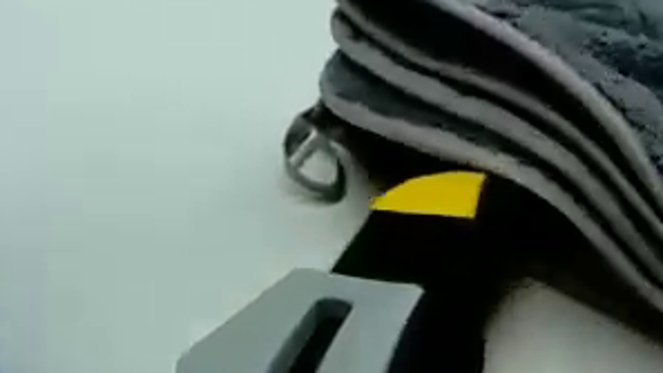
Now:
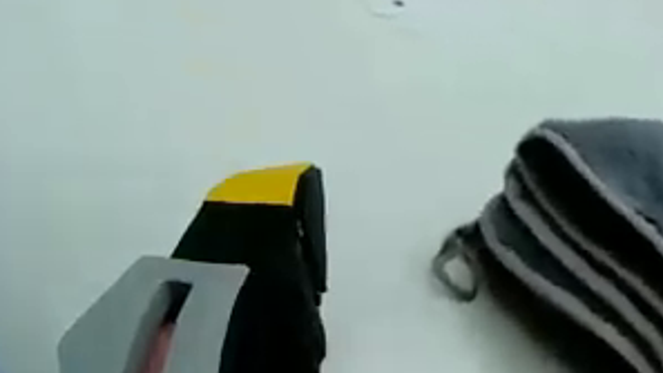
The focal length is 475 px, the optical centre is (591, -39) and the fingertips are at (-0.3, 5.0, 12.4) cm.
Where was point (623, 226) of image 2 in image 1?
[471, 32]
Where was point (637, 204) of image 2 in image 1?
[482, 2]
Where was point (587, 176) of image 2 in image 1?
out of view
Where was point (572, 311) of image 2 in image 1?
[452, 151]
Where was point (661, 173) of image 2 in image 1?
out of view
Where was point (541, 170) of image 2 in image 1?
out of view
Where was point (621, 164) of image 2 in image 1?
out of view
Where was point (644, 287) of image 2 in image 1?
[531, 101]
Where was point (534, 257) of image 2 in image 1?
[388, 103]
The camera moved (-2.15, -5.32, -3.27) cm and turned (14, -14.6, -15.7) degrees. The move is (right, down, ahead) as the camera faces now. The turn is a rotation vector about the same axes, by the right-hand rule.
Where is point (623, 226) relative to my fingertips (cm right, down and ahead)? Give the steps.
Match in image 1: (471, 32)
Lens distortion: too large to triangulate
Depth by eye ~ 15.7 cm
Right of the camera ~ 1.2 cm
Down from the camera ~ 9.9 cm
From the fingertips = (right, down, depth) - fingertips = (1.2, 9.9, 15.7) - (-0.3, 5.0, 12.4) = (1.5, 4.9, 3.3) cm
Would closing now pinch that exact spot? no
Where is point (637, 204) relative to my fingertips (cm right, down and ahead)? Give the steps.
Match in image 1: (482, 2)
Lens distortion: too large to triangulate
Depth by eye ~ 16.8 cm
Right of the camera ~ 1.8 cm
Down from the camera ~ 9.5 cm
From the fingertips = (right, down, depth) - fingertips = (1.8, 9.5, 16.8) - (-0.3, 5.0, 12.4) = (2.1, 4.5, 4.4) cm
Would closing now pinch that exact spot? no
